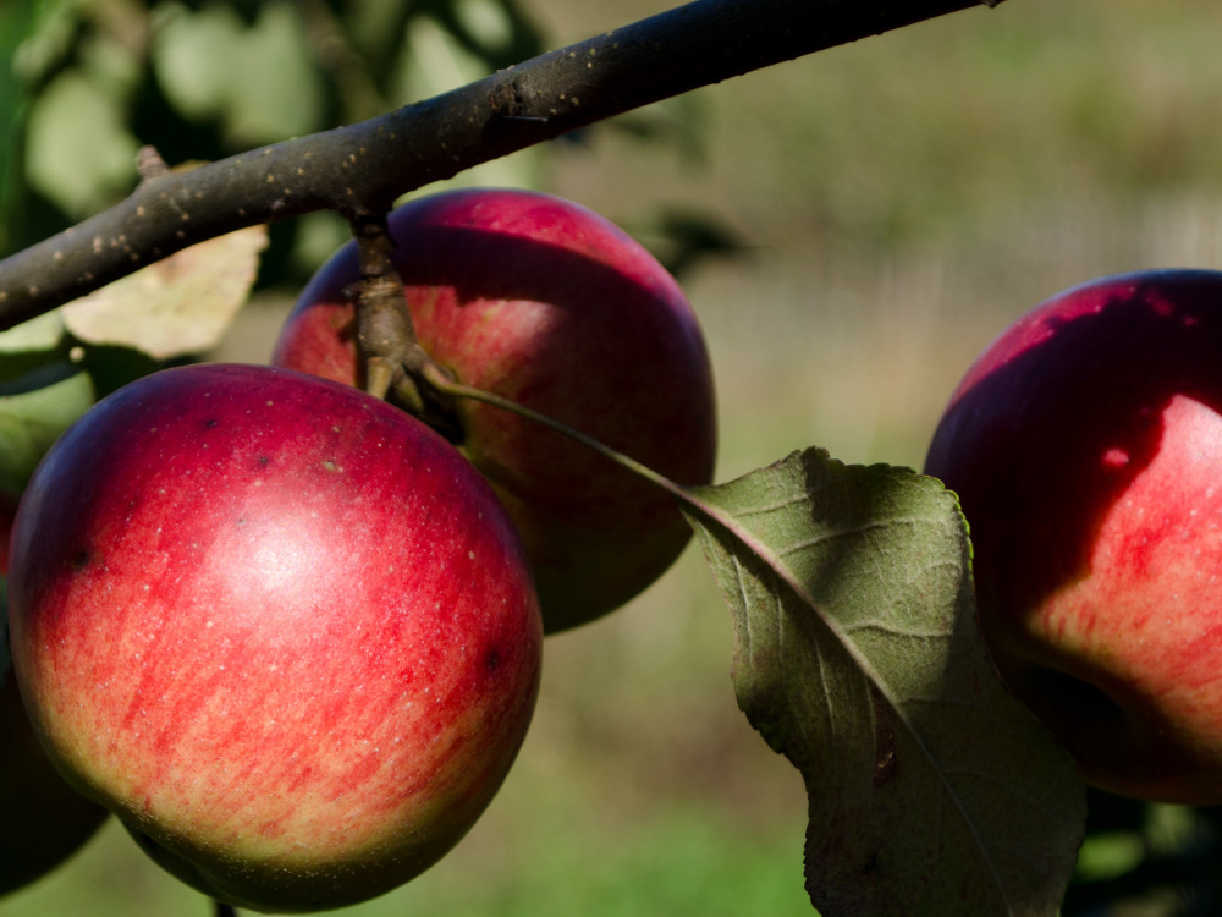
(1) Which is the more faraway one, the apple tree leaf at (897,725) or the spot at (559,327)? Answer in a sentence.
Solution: Of the apple tree leaf at (897,725) and the spot at (559,327), the one farther from the camera is the spot at (559,327).
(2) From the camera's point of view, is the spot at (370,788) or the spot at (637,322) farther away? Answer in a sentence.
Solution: Of the spot at (637,322) and the spot at (370,788), the more distant from the viewpoint is the spot at (637,322).
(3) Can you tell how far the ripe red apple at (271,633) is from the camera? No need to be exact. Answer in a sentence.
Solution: The ripe red apple at (271,633) lies at roughly 32 cm from the camera.
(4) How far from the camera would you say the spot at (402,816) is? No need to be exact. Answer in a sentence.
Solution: The spot at (402,816) has a depth from the camera of 32 cm.
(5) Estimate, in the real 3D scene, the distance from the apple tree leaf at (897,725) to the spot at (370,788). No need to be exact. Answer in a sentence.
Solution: The vector from the apple tree leaf at (897,725) to the spot at (370,788) has a length of 7 cm.
